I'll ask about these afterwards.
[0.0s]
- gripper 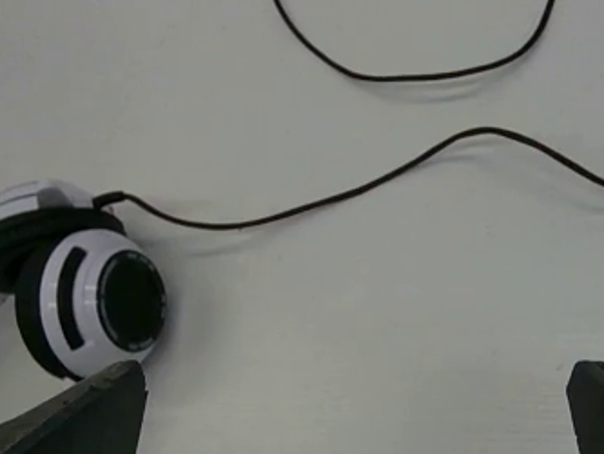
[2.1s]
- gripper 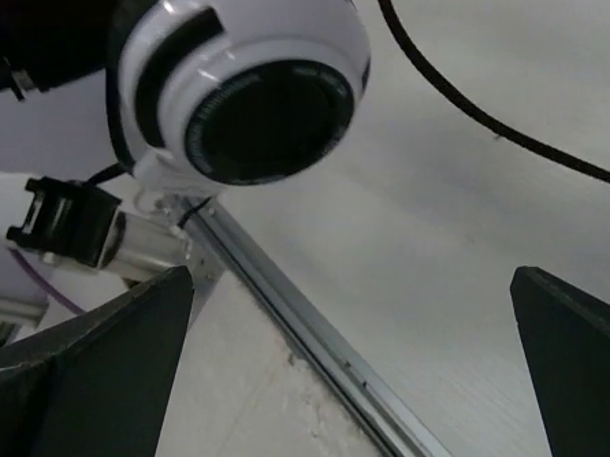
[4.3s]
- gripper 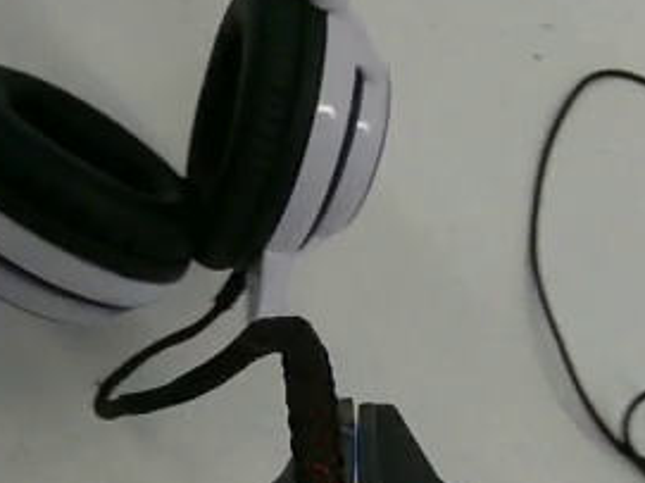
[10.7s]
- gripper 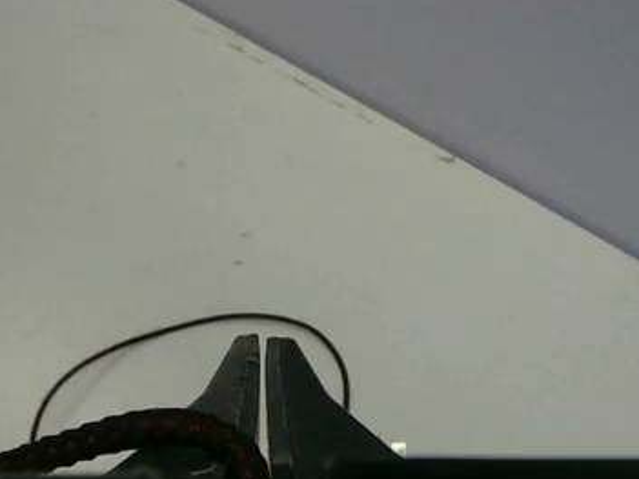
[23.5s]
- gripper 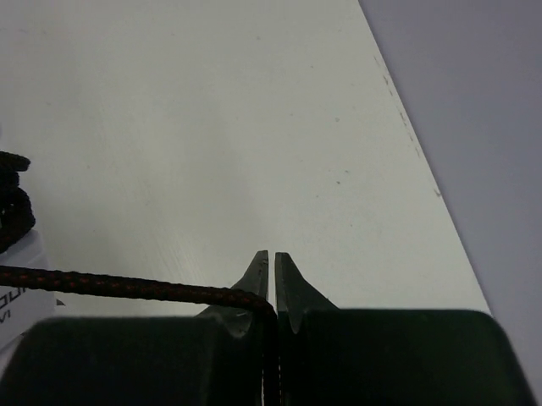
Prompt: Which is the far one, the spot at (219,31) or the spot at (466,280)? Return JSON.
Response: {"estimate": "spot at (466,280)"}

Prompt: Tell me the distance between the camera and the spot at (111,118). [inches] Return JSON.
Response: {"estimate_in": 16.1}

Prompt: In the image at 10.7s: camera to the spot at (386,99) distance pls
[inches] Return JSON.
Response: {"estimate_in": 26.0}

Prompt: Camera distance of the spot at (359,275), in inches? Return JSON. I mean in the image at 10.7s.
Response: {"estimate_in": 22.9}

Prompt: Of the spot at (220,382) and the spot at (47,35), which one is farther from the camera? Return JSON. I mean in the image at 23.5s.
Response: {"estimate": "spot at (47,35)"}

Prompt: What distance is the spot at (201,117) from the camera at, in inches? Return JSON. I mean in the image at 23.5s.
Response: {"estimate_in": 18.0}

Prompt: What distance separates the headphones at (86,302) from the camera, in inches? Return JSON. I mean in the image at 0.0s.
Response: {"estimate_in": 17.0}

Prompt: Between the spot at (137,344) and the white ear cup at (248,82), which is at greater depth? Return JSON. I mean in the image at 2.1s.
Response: {"estimate": "white ear cup at (248,82)"}

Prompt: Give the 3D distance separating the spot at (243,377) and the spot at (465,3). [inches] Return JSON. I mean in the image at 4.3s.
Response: {"estimate_in": 10.8}

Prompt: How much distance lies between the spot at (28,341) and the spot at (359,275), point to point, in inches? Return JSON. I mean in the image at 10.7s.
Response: {"estimate_in": 10.3}

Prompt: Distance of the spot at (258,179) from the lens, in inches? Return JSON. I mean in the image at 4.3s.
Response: {"estimate_in": 11.3}

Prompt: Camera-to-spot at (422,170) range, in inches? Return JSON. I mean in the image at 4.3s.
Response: {"estimate_in": 20.2}

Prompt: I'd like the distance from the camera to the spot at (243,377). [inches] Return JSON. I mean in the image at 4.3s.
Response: {"estimate_in": 17.1}

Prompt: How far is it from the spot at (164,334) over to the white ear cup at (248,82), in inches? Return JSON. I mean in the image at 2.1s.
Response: {"estimate_in": 3.8}

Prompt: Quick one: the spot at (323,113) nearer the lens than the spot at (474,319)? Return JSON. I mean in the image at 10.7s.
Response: {"estimate": false}

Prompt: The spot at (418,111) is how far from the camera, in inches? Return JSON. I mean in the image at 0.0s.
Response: {"estimate_in": 19.7}

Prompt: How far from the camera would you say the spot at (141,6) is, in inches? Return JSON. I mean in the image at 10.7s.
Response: {"estimate_in": 28.0}

